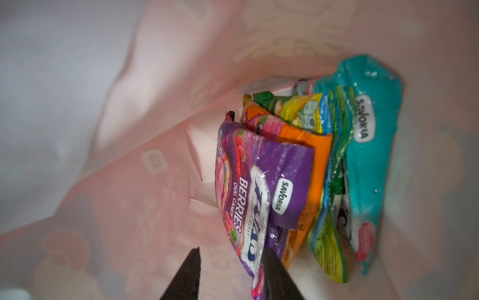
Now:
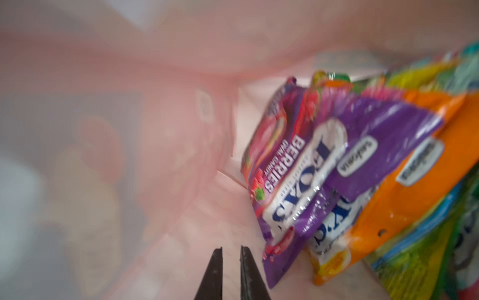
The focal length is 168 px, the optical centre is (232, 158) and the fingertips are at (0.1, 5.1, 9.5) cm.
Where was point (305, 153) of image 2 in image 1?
[250, 192]
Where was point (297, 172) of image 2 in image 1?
[251, 211]
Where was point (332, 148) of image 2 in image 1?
[261, 193]
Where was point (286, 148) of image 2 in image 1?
[238, 189]
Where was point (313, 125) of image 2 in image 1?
[247, 167]
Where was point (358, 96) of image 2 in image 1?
[264, 141]
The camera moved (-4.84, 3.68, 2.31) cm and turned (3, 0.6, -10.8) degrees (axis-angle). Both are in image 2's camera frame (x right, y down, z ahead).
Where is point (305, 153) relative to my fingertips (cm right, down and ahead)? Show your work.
Match in image 1: (250, 192)
Lens distortion: small
Without the rotation = (250, 192) rotated by (-3, -0.6, 10.8) degrees = (241, 204)
Parallax in x = 241 − 305 = -64 px
Pixels from centre = 241 − 232 = 9 px
Depth = (focal length × move right − pixels from centre × move ahead) / parallax = (168 × (-4.84) − 9 × 2.31) / (-64) = (-813.12 − 20.79) / (-64) = -833.91 / (-64) = 13.0 cm
Right of the camera = (x − centre x) × depth / focal length = (305 − 232) × 13.0 / 168 = 5.6 cm
Down from the camera = (y − centre y) × depth / focal length = (153 − 158) × 13.0 / 168 = -0.4 cm
Offset = (right, down, depth) − fingertips = (5.6, -0.4, 13.0) − (0.1, 5.1, 9.5) = (5.5, -5.5, 3.5) cm
Would the fingertips close on that exact spot? no
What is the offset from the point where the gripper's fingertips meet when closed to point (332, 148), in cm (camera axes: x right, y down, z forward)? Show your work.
Match in image 1: (261, 193)
Lens distortion: small
Without the rotation = (261, 193) rotated by (-3, -0.6, 10.8) degrees = (252, 207)
Parallax in x = 252 − 332 = -80 px
Pixels from centre = 252 − 232 = 20 px
Depth = (focal length × move right − pixels from centre × move ahead) / parallax = (168 × (-4.84) − 20 × 2.31) / (-80) = (-813.12 − 46.2) / (-80) = -859.32 / (-80) = 10.7 cm
Right of the camera = (x − centre x) × depth / focal length = (332 − 232) × 10.7 / 168 = 6.4 cm
Down from the camera = (y − centre y) × depth / focal length = (148 − 158) × 10.7 / 168 = -0.6 cm
Offset = (right, down, depth) − fingertips = (6.4, -0.6, 10.7) − (0.1, 5.1, 9.5) = (6.3, -5.7, 1.2) cm
Would the fingertips close on that exact spot? no
